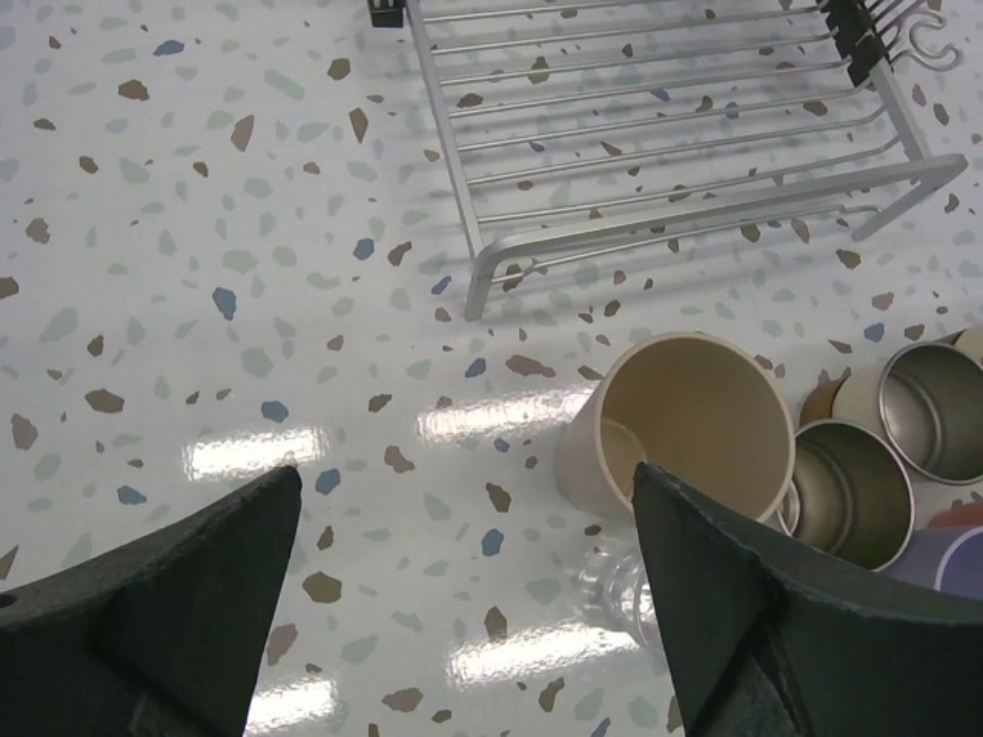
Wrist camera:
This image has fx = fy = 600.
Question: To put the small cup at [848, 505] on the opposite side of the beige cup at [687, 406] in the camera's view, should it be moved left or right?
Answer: left

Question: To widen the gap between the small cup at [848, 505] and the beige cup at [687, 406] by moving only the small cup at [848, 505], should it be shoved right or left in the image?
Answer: right

